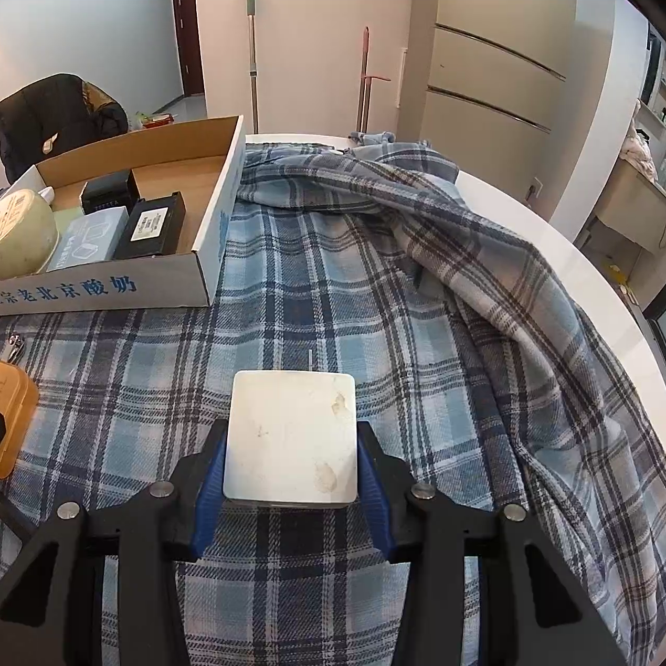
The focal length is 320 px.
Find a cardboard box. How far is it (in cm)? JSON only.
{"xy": [193, 158], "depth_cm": 25.3}
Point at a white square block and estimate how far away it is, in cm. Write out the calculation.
Location: (293, 423)
Edge pixels: (228, 436), (356, 439)
Apparent span = √((356 − 228)² + (439 − 436)²) = 128 px
Actual span ≈ 4.4 cm
Depth = focal length × actual span ÷ apparent span = 320 × 4.4 ÷ 128 = 11.0 cm
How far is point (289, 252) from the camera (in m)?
0.19
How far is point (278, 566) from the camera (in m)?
0.10
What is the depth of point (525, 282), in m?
0.12
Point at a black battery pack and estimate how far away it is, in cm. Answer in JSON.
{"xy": [152, 229], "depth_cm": 17.5}
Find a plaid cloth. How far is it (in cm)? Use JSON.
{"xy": [357, 257], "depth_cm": 18.4}
